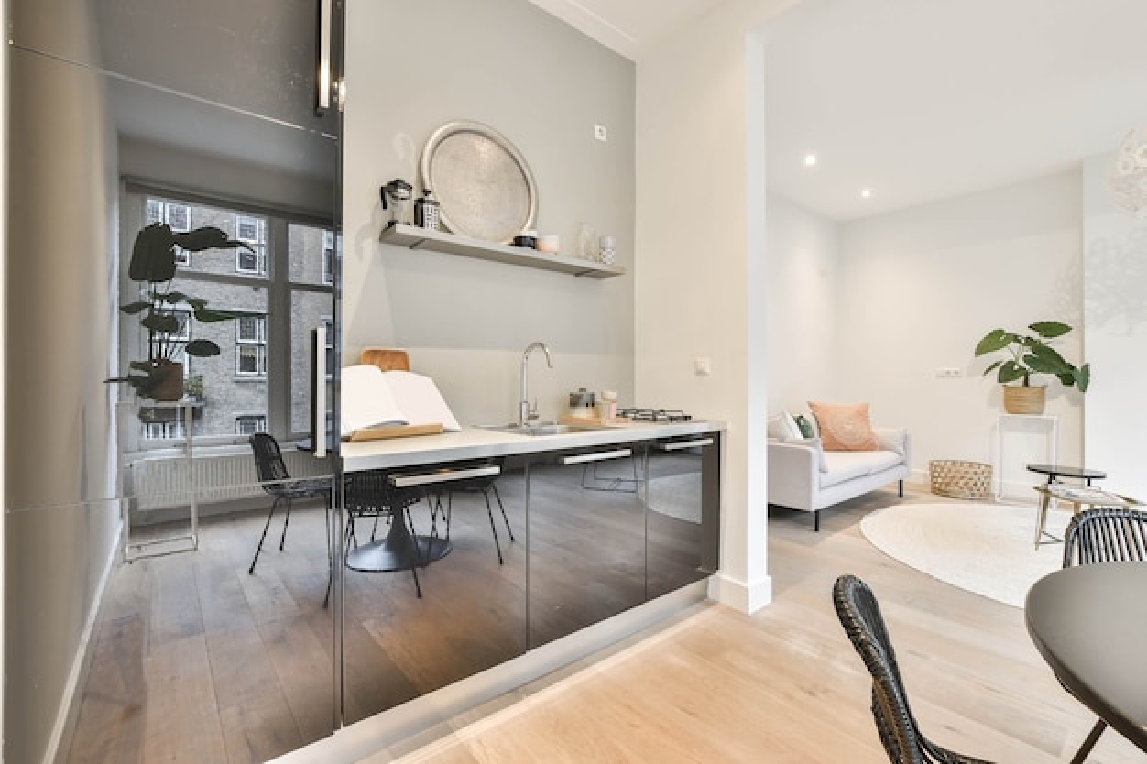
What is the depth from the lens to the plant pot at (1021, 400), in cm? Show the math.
Opposite edges: (1002, 400), (1045, 400)
Actual size across the view ≈ 40.9 cm
Size in the image = 1045 - 1002 = 43 px
Focal length ≈ 500 px
Distance = focal length × actual size / size in the image = 500 × 40.9 / 43 = 475.6 cm
